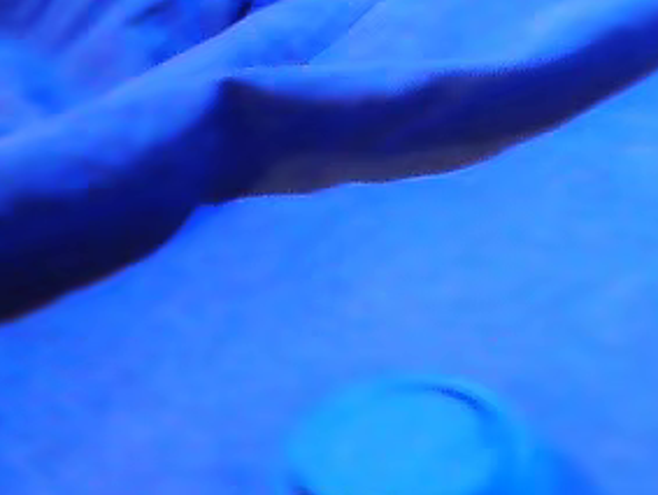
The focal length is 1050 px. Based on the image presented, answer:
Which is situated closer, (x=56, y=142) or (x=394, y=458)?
(x=394, y=458)

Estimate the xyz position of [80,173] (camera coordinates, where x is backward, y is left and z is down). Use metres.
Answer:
(-0.224, 0.052, -0.015)

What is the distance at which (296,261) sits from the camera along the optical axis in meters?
0.246

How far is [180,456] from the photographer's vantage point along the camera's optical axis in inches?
7.62

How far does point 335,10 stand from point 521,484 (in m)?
0.200

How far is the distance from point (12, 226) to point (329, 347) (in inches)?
2.69

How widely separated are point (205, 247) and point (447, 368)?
0.070 meters

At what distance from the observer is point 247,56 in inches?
10.93

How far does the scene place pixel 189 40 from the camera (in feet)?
1.081

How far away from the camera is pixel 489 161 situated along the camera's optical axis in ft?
0.939

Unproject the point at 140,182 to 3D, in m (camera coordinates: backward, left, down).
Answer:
(-0.236, 0.041, -0.014)

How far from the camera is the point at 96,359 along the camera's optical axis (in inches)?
8.59

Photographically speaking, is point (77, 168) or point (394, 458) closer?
point (394, 458)

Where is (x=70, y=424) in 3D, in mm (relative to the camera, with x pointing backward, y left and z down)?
(-202, 49, 34)

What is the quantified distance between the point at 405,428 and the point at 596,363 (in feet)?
0.271

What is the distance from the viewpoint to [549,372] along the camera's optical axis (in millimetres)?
210

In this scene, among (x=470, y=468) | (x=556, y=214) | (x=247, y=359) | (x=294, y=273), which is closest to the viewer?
(x=470, y=468)

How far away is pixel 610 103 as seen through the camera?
12.40 inches

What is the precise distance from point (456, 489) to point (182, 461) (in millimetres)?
76

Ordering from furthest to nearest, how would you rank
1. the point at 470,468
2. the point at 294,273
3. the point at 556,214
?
the point at 556,214, the point at 294,273, the point at 470,468

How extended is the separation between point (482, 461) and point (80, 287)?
12.9 cm

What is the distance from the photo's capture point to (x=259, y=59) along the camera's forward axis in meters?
0.279
